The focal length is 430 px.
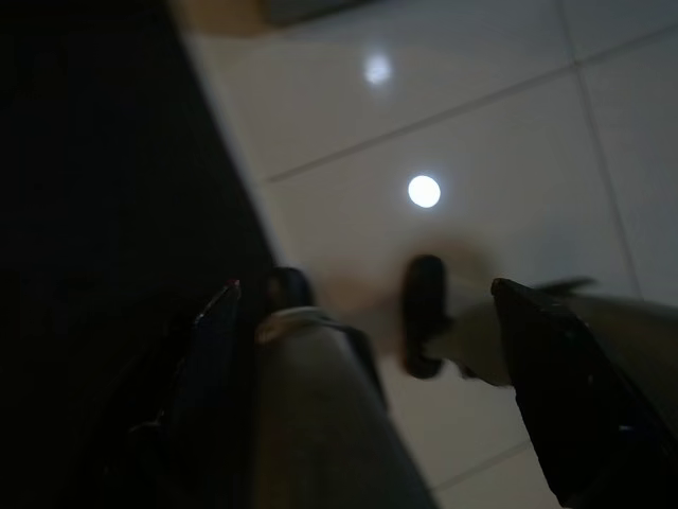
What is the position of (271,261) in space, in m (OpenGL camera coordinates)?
(-0.098, -0.009, -0.618)

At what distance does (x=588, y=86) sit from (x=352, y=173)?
0.410 meters

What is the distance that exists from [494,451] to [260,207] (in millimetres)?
544

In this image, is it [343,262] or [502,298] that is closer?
[502,298]

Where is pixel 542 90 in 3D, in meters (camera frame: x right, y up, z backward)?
(0.319, 0.258, -0.658)

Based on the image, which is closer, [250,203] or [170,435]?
[170,435]

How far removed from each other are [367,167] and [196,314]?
568 millimetres

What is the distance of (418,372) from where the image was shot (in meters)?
0.654

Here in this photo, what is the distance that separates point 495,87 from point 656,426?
0.675 metres

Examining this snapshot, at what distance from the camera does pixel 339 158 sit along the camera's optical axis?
0.620m

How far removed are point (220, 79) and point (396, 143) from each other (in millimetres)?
265

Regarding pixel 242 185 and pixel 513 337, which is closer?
pixel 513 337

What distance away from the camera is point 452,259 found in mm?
660

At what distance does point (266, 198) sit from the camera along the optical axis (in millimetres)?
608

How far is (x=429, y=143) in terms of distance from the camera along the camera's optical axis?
639mm

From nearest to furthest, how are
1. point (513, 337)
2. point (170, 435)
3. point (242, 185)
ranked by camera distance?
point (170, 435)
point (513, 337)
point (242, 185)

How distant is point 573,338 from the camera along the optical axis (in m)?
0.078

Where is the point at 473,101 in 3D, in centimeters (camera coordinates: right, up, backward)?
(20.4, 23.4, -64.2)

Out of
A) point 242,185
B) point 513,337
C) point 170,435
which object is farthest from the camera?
point 242,185

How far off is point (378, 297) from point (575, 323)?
569 mm

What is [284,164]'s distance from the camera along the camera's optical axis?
0.608 metres

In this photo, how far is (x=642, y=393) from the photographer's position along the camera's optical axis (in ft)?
0.223

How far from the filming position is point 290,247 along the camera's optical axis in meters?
0.621
